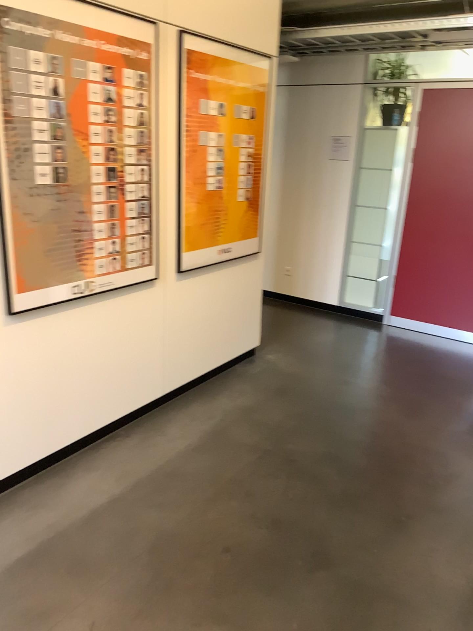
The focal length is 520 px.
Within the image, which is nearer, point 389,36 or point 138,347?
point 138,347

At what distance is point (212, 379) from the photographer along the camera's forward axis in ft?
12.1

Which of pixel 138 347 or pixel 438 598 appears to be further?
pixel 138 347

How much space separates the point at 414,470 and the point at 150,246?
6.09 ft

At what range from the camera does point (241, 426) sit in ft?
10.2

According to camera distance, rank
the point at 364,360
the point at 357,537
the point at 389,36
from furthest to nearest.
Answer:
the point at 364,360 > the point at 389,36 > the point at 357,537

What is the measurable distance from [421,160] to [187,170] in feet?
8.06

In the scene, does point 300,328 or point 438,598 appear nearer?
point 438,598

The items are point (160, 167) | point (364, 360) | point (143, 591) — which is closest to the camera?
point (143, 591)

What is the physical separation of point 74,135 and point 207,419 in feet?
5.75

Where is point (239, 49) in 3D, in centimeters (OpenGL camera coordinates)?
(2, 159, -323)

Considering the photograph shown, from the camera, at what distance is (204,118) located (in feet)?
10.1

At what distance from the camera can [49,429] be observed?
2.58m

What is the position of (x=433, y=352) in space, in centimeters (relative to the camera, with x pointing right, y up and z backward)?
(165, -37, -437)

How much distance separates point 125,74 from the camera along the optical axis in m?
2.50

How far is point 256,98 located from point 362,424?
7.25ft

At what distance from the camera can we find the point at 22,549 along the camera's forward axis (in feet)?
6.85

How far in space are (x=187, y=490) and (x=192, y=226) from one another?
1545mm

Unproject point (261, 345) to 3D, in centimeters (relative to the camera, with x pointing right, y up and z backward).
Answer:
(21, -30, -437)

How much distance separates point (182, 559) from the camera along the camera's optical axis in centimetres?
209

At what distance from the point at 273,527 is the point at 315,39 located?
3.16 m

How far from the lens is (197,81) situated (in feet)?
9.69

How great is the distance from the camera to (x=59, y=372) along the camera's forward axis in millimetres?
2570
